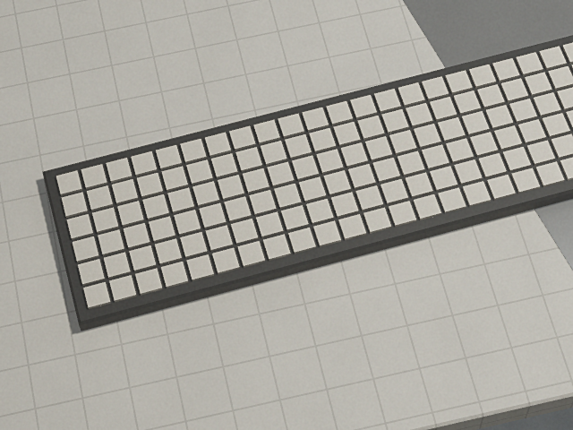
Question: Depth reading at the spot at 515,77 in centimeters?
Answer: Roughly 112.4 centimeters

Question: distance the keyboard located at 315,183 and the spot at 177,34
(Unit: centimeters)
Answer: Roughly 18.2 centimeters

Question: Estimate depth: the spot at 14,23. (Unit: centimeters)
Answer: Roughly 117.8 centimeters

Question: If you stretched a string from the spot at 307,243 straight to the spot at 534,124, how long would it be in centimeters?
Answer: Roughly 19.6 centimeters

